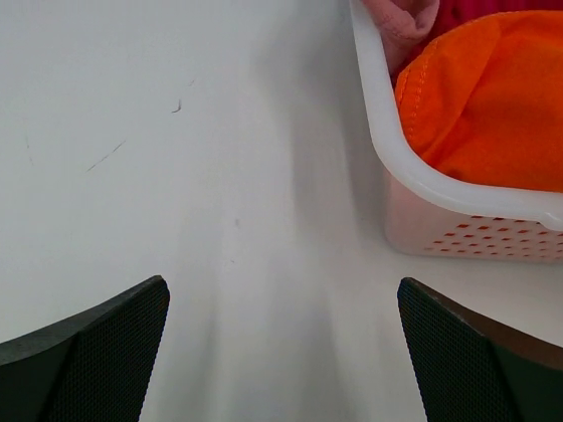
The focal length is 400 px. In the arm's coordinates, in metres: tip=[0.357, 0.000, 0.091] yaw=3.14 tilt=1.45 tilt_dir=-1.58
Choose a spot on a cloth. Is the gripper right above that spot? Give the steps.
Cloth: at (509, 111)
Going straight down, the gripper lands at: (276, 350)
Error right in the image ~ 0.087 m
Error up in the image ~ 0.058 m
Image right, in the arm's axes = (cos(yaw), sin(yaw)) = (cos(3.14), sin(3.14)) = (-1.000, 0.002)
Image up, in the arm's axes = (-sin(yaw), cos(yaw)) = (-0.002, -1.000)
Move = error right * image right + error up * image up = 0.087 * (-1.000, 0.002) + 0.058 * (-0.002, -1.000) = (-0.087, -0.058) m
New position = tip + move = (0.357, 0.000) + (-0.087, -0.058) = (0.270, -0.058) m
Distance to move = sqrt((-0.087)**2 + (-0.058)**2) = 0.105 m
Lined up (within 0.02 m)? 0.105 >= 0.02, so no
